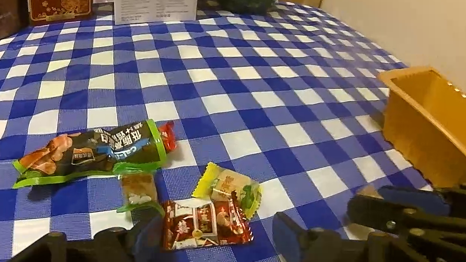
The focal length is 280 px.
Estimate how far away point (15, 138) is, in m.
0.19
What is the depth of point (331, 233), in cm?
9.5
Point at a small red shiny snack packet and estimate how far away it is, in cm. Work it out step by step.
Pixel: (216, 223)
Opposite edges: (204, 204), (208, 246)
Span in the image = sqrt((208 - 204)**2 + (246 - 204)**2) = 42 px
Real span ~ 2.5 cm
Depth = focal length * real span / span in the image = 280 * 2.5 / 42 = 16.7 cm
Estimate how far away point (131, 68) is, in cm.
28.5
